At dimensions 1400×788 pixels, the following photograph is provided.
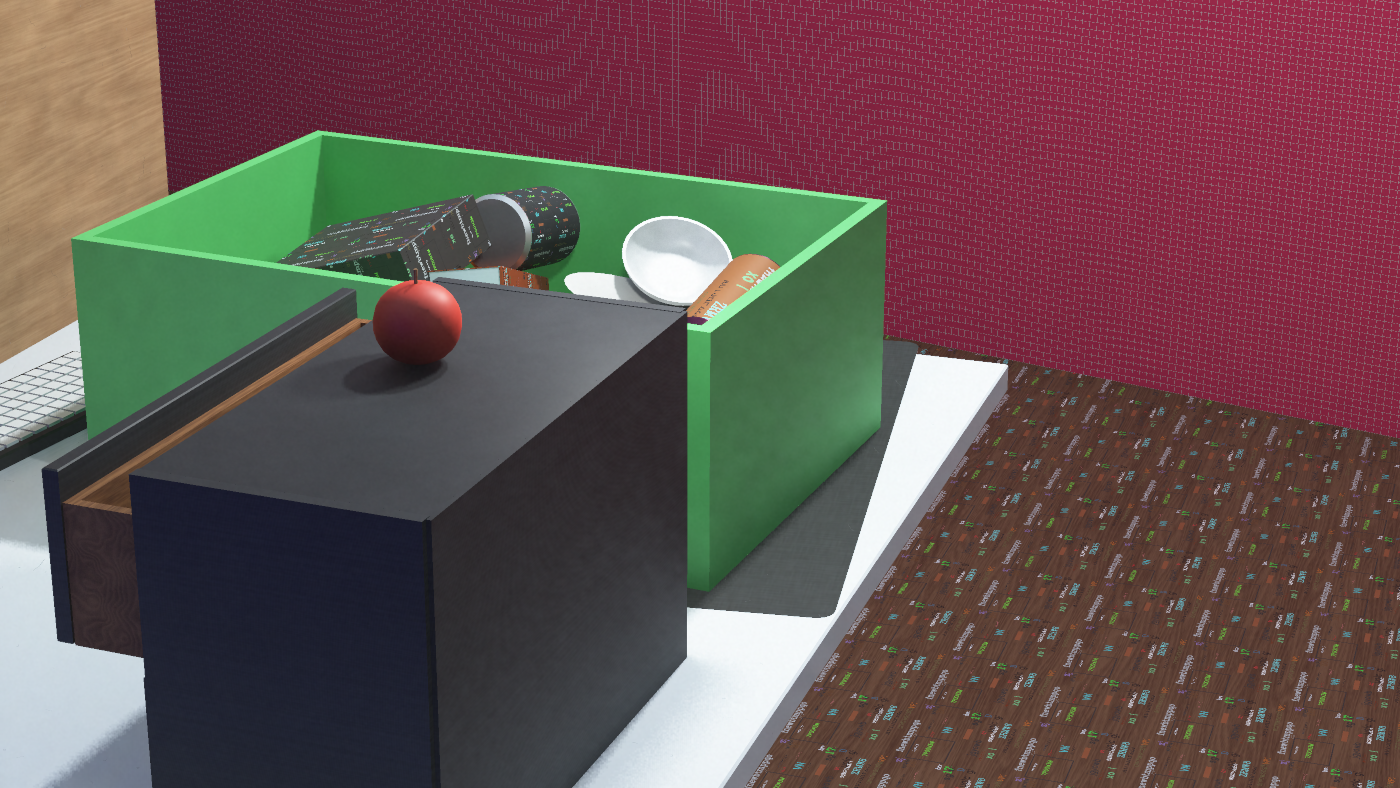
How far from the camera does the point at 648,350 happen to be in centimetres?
180.5

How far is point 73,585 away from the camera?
164.1cm

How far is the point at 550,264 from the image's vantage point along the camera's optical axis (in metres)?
2.49

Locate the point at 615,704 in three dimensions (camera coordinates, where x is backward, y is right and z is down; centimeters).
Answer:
(-183.4, -6.0, 22.0)

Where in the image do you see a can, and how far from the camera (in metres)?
[528,228], 2.328 metres

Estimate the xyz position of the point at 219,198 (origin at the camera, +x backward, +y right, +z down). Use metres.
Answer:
(-2.401, -0.446, -0.182)

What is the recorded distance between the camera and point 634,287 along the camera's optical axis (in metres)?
2.33

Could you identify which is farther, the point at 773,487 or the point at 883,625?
the point at 883,625

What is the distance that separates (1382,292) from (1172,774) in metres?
1.42

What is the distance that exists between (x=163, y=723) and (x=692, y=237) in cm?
87.7

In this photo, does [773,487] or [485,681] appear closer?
[485,681]

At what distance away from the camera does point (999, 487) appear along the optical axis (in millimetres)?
4430

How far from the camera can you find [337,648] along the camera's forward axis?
5.115 feet

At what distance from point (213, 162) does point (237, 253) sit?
144.74 inches

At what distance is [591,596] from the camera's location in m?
1.76

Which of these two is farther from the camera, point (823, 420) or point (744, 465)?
point (823, 420)

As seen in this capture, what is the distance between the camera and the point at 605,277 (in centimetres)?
231.7

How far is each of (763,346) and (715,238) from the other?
0.880 ft
